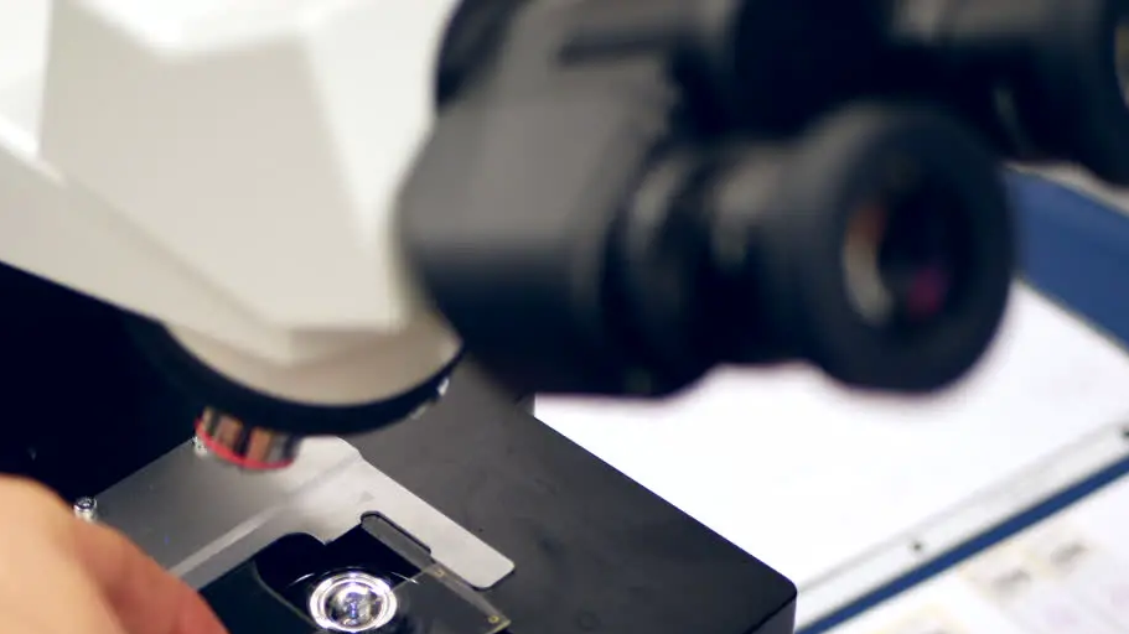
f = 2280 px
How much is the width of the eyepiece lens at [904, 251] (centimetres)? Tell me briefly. Something like 2.2 centimetres.
